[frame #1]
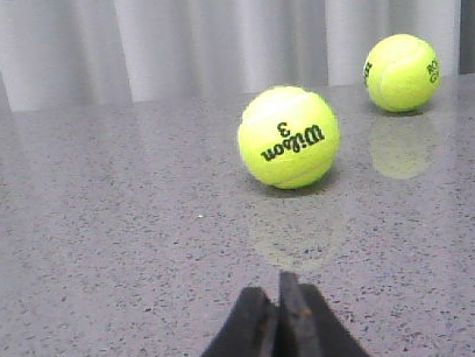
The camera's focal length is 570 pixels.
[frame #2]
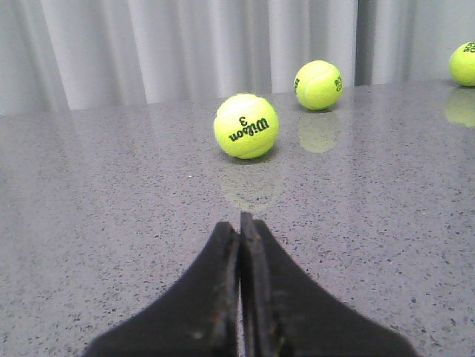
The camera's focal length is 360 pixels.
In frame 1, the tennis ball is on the right.
